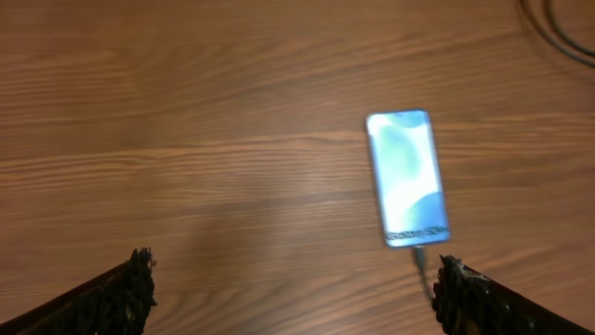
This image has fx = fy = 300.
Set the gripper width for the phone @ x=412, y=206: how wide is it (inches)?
Something like 3.0 inches.
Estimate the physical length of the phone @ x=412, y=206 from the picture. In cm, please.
Around 15.7 centimetres long.
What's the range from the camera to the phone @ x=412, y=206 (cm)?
It's about 34.6 centimetres away.
